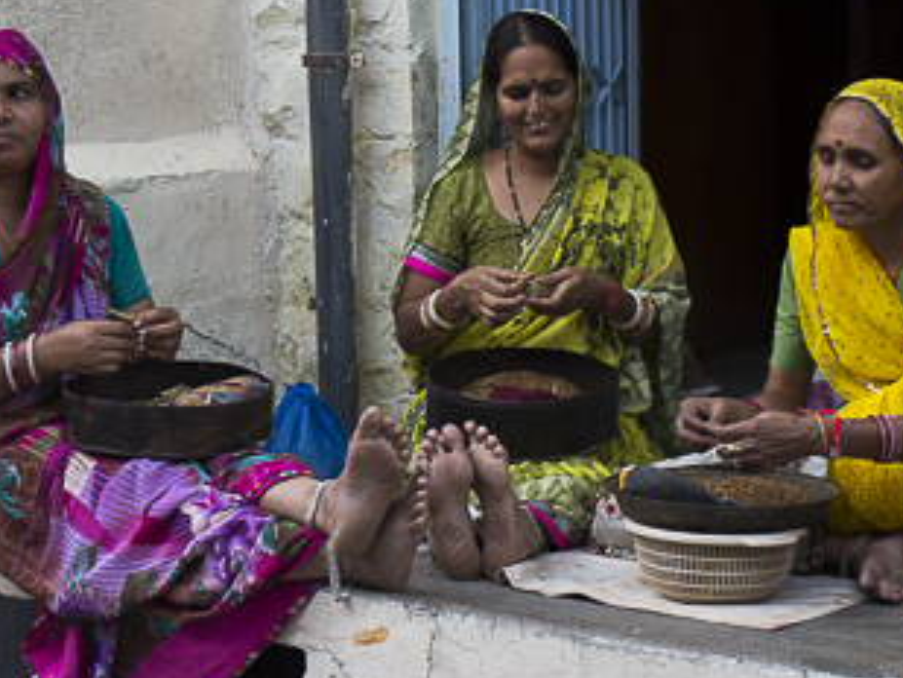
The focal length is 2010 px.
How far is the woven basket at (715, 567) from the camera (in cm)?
367.2
